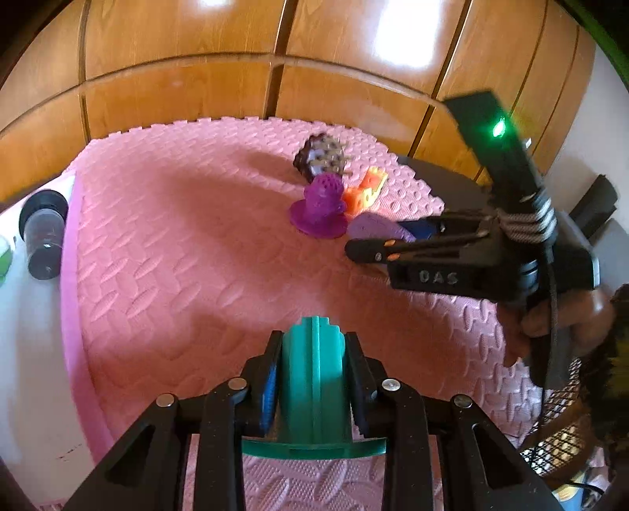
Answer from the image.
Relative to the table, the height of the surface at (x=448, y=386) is 0 cm.
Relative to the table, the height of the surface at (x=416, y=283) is 5 cm.
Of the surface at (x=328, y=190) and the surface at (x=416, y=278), the surface at (x=328, y=190) is lower.
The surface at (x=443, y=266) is 7 cm above the table.
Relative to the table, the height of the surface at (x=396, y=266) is 5 cm.
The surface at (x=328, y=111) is 3 cm above the table.
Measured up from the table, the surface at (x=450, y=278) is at 7 cm.
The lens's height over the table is 14 cm.
